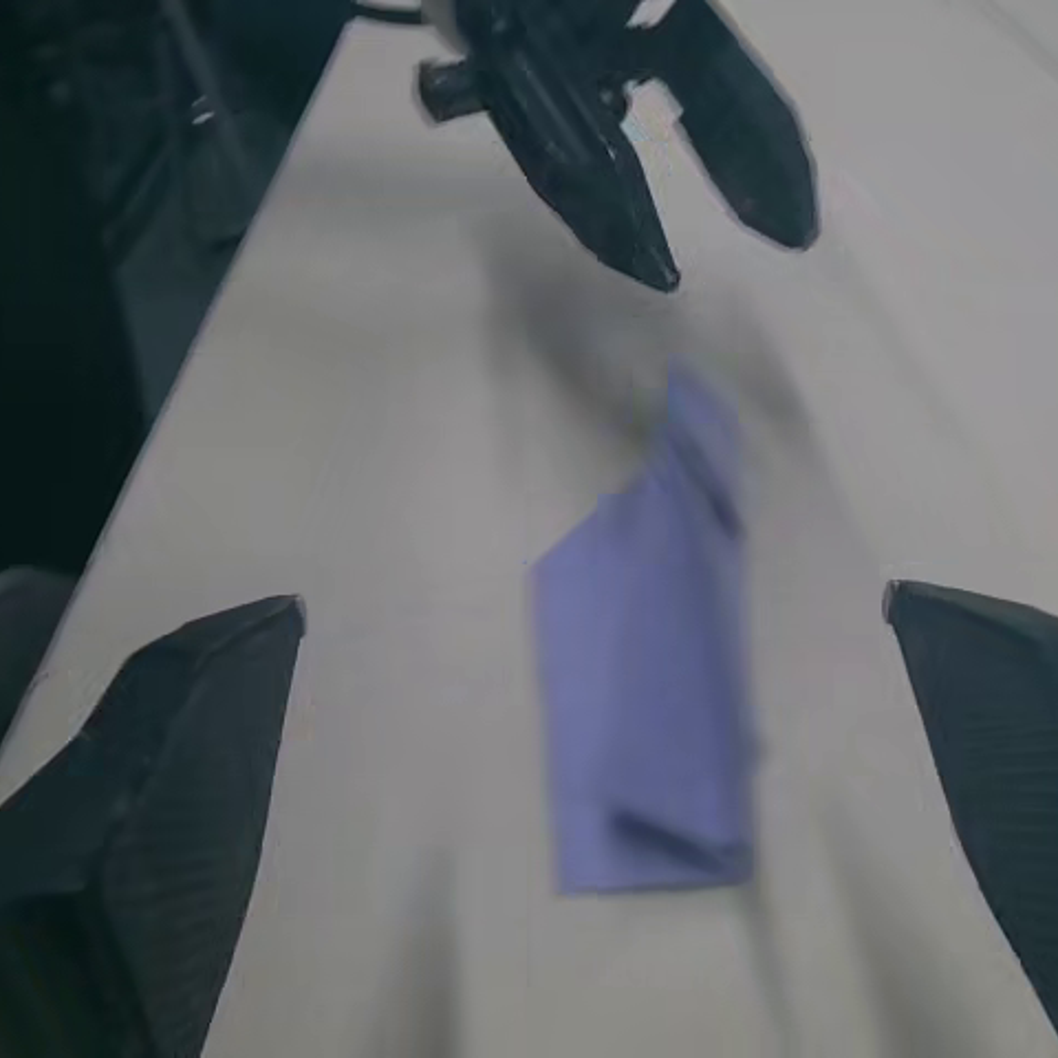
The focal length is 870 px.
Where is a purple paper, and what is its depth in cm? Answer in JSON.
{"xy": [651, 750], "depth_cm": 17.5}
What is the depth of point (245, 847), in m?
0.081
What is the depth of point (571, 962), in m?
0.147
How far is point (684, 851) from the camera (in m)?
0.161
